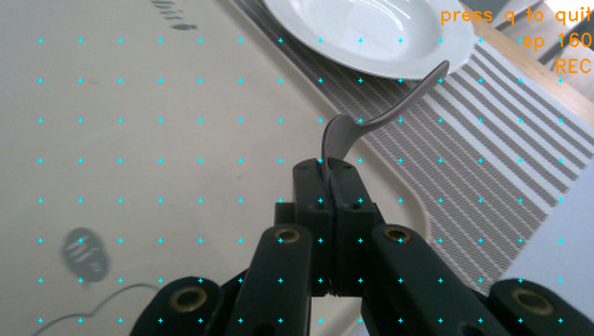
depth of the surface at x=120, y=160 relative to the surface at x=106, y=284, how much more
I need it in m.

Roughly 0.034 m.

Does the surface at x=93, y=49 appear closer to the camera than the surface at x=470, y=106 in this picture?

Yep.

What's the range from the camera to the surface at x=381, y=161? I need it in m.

Roughly 0.222 m.

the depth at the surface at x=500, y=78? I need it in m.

Roughly 0.333 m.

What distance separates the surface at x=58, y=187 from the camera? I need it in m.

Roughly 0.177 m.

